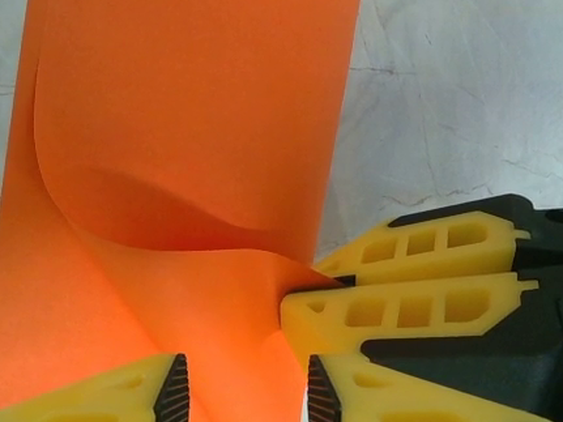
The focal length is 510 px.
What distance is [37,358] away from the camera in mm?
120

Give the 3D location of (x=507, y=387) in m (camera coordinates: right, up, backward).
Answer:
(0.044, -0.034, -0.104)

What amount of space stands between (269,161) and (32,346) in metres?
0.081

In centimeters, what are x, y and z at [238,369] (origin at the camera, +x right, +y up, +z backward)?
(-1.3, -4.7, -15.4)

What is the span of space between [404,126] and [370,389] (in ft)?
0.433

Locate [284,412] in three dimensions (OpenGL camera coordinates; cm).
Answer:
(0.1, -6.5, -17.0)

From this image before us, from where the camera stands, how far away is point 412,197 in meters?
0.202

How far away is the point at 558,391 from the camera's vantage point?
108mm

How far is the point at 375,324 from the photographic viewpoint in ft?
0.427

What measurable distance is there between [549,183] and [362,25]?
0.528 ft

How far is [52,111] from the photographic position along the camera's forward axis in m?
0.111

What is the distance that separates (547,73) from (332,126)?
0.478 feet

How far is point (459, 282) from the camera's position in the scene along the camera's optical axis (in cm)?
12.3

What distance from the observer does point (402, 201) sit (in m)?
0.199

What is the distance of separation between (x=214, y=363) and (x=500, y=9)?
0.183 m

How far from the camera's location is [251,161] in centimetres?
14.9

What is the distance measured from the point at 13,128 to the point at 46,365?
58mm

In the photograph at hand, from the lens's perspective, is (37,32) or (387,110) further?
(387,110)

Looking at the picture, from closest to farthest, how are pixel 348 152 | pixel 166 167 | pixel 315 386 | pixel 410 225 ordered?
1. pixel 315 386
2. pixel 166 167
3. pixel 410 225
4. pixel 348 152

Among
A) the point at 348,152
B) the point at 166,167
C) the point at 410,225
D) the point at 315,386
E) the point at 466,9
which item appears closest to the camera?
the point at 315,386

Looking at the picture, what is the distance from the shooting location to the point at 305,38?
0.153m

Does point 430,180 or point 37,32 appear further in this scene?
point 430,180

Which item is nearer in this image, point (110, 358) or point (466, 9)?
point (110, 358)
